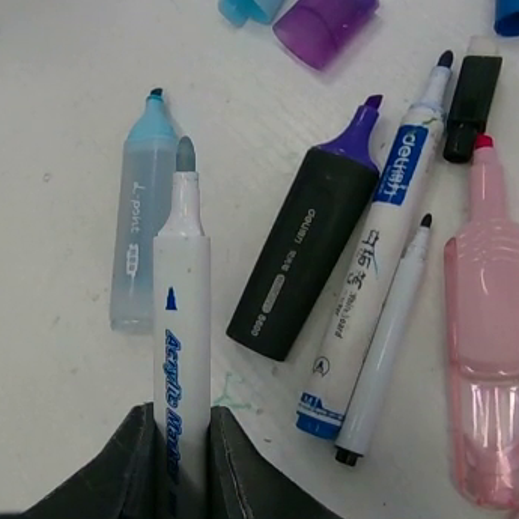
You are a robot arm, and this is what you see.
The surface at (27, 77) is 0 cm above the table.
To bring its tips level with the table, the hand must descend 7 cm.
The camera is 21 cm above the table.
